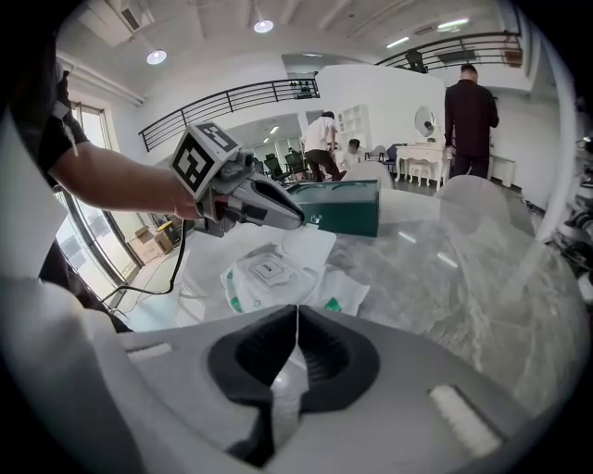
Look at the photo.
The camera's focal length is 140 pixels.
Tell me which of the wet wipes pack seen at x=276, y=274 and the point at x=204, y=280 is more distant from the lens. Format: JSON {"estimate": "point at x=204, y=280"}
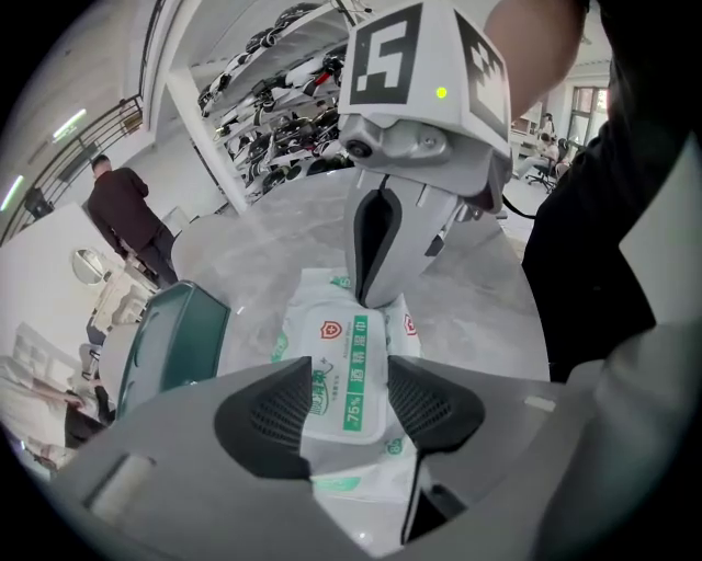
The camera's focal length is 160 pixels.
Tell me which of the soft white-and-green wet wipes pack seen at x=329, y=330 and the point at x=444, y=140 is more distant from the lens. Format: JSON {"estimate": "soft white-and-green wet wipes pack seen at x=329, y=330"}
